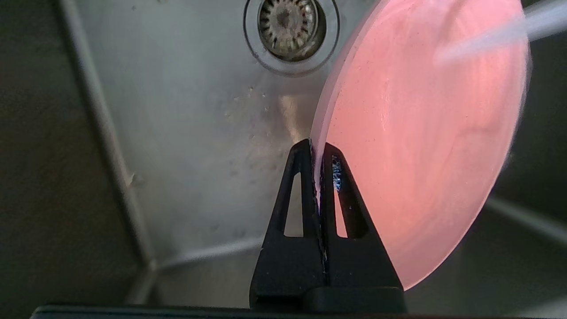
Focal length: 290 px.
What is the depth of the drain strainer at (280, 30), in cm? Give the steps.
Real size ≈ 7.0 cm
Endpoints: (259, 30), (316, 30)
Size in pixels = 316 - 259 = 57 px
Distance = focal length * real size / size in pixels = 290 * 7.0 / 57 = 35.6 cm
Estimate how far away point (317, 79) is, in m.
0.367
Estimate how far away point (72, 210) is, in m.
0.243
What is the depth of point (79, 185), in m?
0.259
